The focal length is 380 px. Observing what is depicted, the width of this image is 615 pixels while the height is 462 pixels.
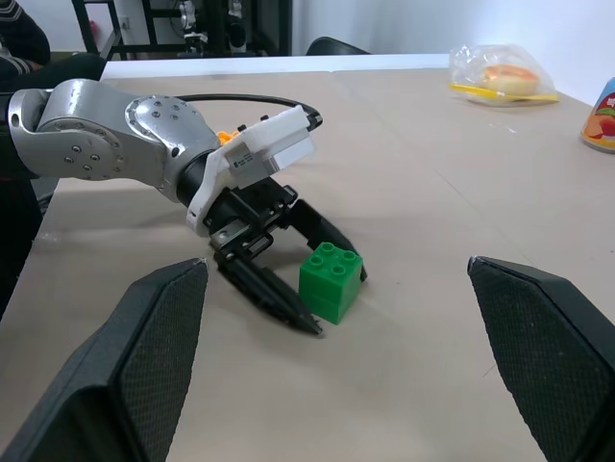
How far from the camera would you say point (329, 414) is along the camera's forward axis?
0.641 ft

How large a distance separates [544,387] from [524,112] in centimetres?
62.2

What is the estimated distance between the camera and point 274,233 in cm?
31.2

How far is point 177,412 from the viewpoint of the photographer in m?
0.077

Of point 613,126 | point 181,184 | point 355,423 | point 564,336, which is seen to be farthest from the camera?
point 613,126

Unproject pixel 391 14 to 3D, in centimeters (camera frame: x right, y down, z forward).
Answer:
(24.1, -58.1, 101.5)

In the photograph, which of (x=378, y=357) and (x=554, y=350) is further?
(x=378, y=357)

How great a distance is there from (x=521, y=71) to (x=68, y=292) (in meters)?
0.715

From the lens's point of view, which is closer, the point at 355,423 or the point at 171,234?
the point at 355,423

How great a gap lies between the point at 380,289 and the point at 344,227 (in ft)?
0.240

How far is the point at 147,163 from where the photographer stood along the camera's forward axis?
255 mm

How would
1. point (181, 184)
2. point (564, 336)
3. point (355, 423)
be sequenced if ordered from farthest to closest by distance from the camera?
point (181, 184) > point (355, 423) > point (564, 336)

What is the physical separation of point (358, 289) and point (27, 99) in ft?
0.825

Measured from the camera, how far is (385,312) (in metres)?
0.250

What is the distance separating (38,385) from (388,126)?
455 mm

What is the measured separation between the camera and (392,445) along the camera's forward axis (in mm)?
182

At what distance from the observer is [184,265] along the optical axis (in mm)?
90

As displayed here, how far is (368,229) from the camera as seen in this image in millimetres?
321

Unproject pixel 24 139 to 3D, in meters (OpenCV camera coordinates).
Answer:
(-0.174, -0.057, 0.234)

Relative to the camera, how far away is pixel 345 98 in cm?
58.8

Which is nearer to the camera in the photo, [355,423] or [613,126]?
[355,423]

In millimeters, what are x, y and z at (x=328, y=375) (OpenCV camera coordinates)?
(15, 82, 212)

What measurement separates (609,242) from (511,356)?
0.323m
